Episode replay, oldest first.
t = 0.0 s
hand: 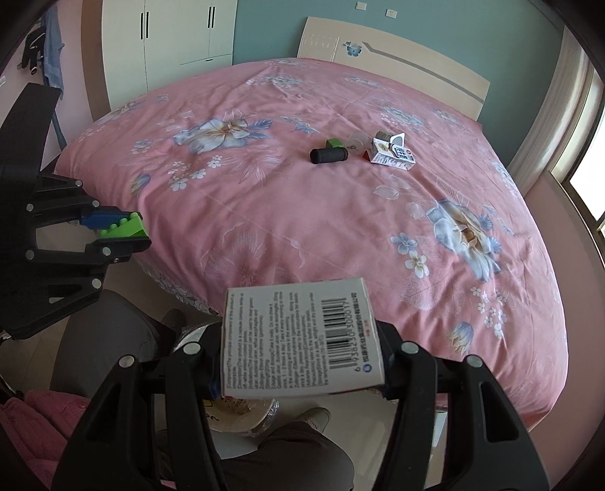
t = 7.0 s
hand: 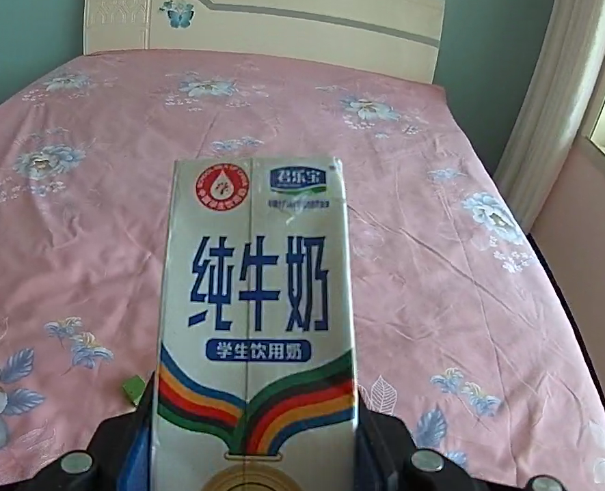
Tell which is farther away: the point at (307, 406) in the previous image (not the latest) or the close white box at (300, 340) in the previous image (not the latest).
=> point at (307, 406) in the previous image (not the latest)
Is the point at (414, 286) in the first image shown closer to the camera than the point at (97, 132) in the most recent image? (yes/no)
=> yes
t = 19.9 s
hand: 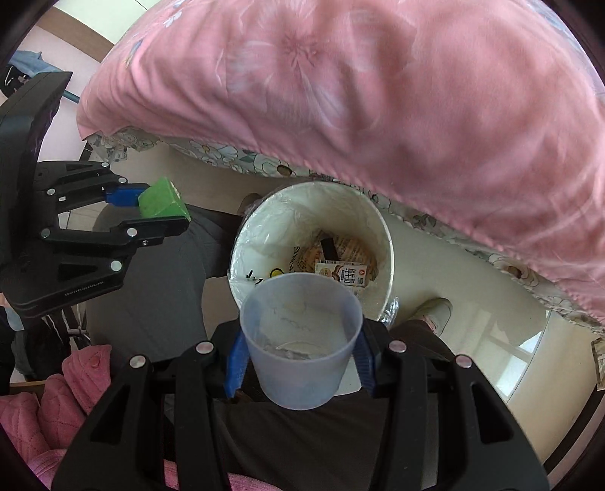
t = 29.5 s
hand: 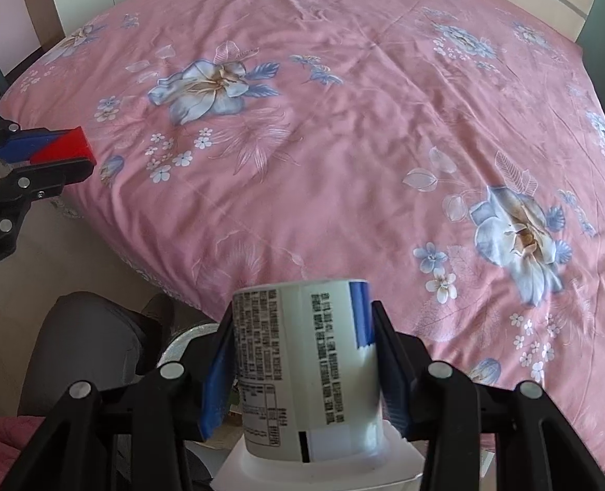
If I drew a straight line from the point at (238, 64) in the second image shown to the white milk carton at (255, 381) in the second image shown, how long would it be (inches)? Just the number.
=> 73.4
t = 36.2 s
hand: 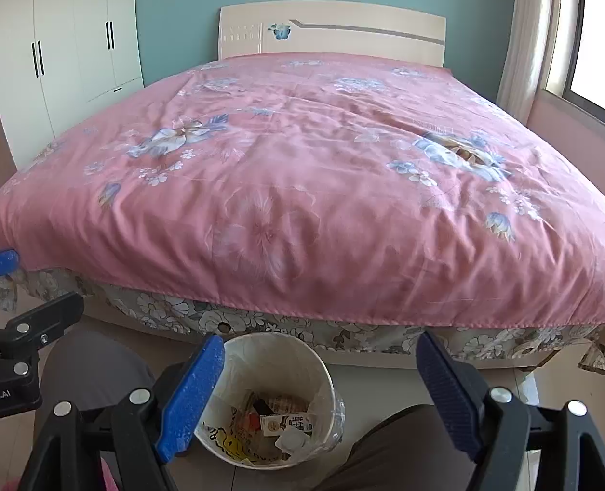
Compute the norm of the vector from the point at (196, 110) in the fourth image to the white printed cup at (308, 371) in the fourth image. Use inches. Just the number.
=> 19.9
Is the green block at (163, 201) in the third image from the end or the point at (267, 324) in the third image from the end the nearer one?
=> point at (267, 324) in the third image from the end
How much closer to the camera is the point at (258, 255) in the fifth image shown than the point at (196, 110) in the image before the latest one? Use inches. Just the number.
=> 3.5
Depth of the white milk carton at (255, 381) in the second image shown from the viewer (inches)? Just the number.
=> 3.7
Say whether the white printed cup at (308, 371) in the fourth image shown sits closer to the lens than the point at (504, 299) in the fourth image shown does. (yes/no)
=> yes
